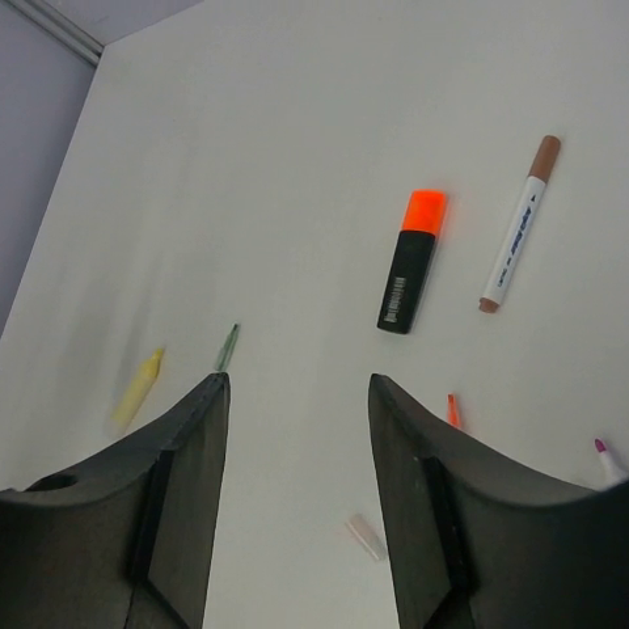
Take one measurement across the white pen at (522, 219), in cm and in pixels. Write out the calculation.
True size ≈ 12.3 cm
Opposite edges: (487, 313), (554, 136)
Apparent size = √((554 - 487)² + (313 - 136)²) = 189 px
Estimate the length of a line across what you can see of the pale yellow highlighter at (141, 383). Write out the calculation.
True size ≈ 9.7 cm
Opposite edges: (115, 429), (162, 348)
Apparent size = √((162 - 115)² + (429 - 348)²) = 94 px
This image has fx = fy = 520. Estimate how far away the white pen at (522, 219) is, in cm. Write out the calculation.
Depth = focal length · true size / apparent size = 520 · 12.3 / 189 = 33.8 cm
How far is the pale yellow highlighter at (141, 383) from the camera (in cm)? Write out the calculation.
Depth = focal length · true size / apparent size = 520 · 9.7 / 94 = 53.7 cm
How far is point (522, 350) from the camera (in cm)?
31.3
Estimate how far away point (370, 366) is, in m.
0.371
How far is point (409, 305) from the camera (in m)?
0.356
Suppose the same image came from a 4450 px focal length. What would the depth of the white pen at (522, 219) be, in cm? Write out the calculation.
Depth = focal length · true size / apparent size = 4450 · 12.3 / 189 = 289.6 cm
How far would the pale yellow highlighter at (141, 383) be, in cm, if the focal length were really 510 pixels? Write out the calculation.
Depth = focal length · true size / apparent size = 510 · 9.7 / 94 = 52.6 cm
